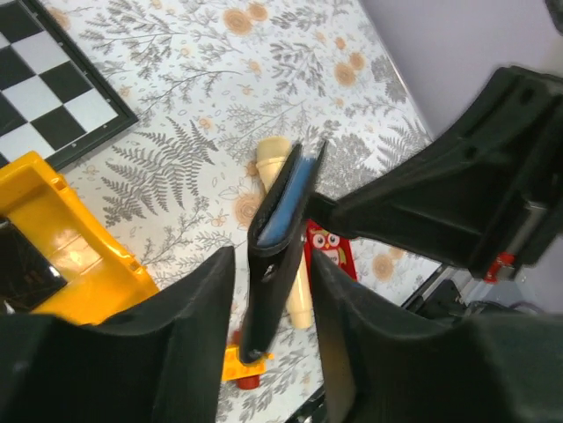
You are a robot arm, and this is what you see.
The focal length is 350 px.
How far back from the lens is pixel column 322, row 190?
A. 87.1 centimeters
B. 279.8 centimeters
C. 48.6 centimeters
D. 156.1 centimeters
C
Determine whether pixel column 83, row 235 is located at a distance greater than 50 centimeters from the camera.
A. Yes
B. No
B
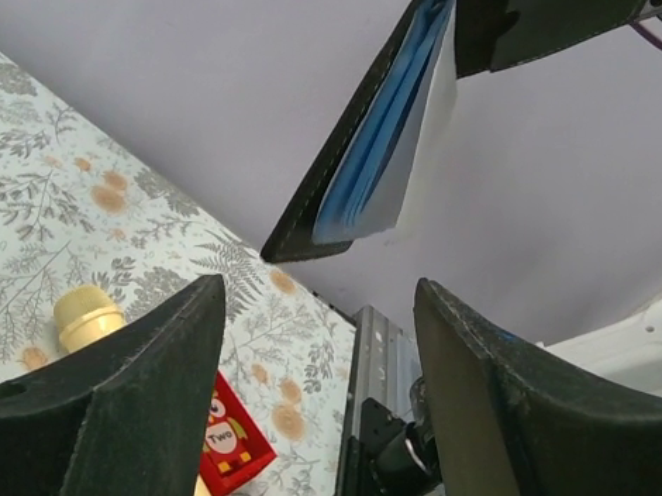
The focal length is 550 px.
How far back from the lens is pixel column 157, row 327?
A. 10.4 centimeters
B. 5.4 centimeters
A
Determine whether pixel column 68, row 309 is located at a distance greater than 20 centimeters from the camera.
A. No
B. Yes
B
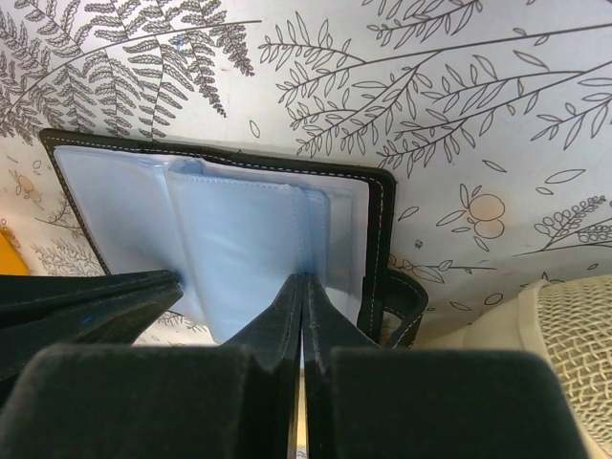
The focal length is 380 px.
How far back from the lens is pixel column 277, row 281?
A. 7.3 centimeters
B. 15.6 centimeters
C. 3.4 centimeters
D. 33.5 centimeters
B
Determine whether pixel column 586, row 21 is located at a distance greater than 20 centimeters from the camera.
A. Yes
B. No
B
